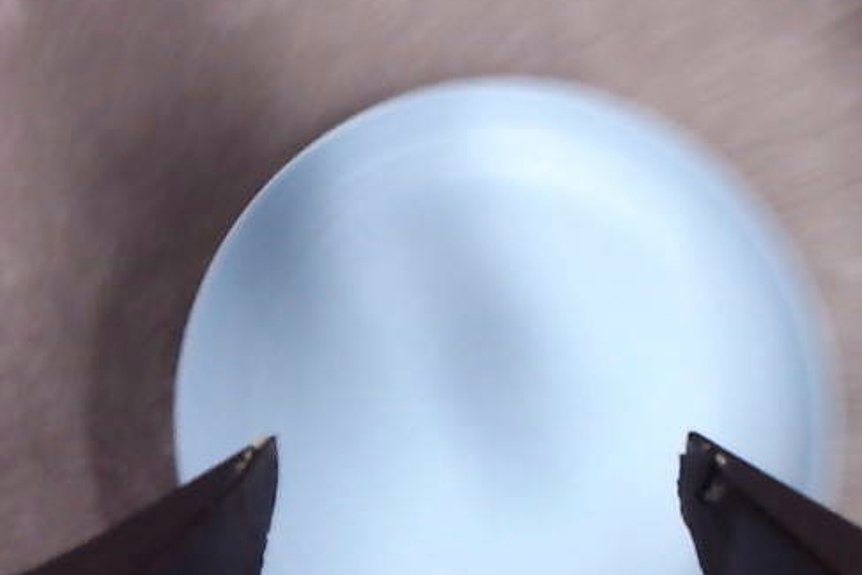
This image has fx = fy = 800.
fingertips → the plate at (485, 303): 13.7 cm.
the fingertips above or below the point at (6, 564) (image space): Above.
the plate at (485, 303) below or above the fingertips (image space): Above.
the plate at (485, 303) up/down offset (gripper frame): 2.3 cm down.
